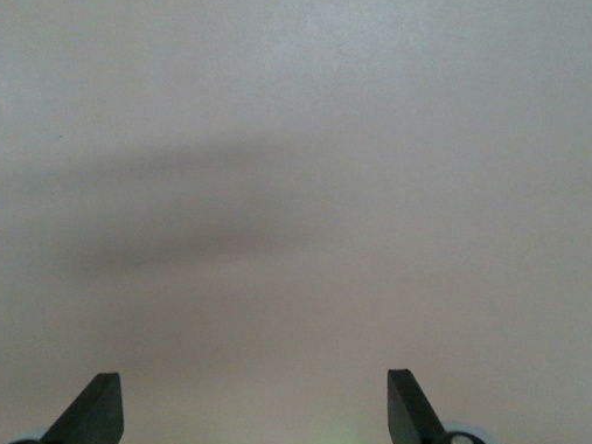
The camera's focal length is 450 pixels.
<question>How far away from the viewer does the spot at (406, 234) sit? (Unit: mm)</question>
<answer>578 mm</answer>
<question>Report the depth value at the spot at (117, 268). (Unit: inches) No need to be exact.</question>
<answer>23 in</answer>
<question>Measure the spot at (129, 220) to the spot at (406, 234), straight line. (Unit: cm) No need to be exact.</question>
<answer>35 cm</answer>
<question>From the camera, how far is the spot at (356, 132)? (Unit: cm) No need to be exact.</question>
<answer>54 cm</answer>
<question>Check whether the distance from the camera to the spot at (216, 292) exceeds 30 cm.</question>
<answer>yes</answer>
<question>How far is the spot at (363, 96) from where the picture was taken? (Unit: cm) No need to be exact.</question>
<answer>53 cm</answer>
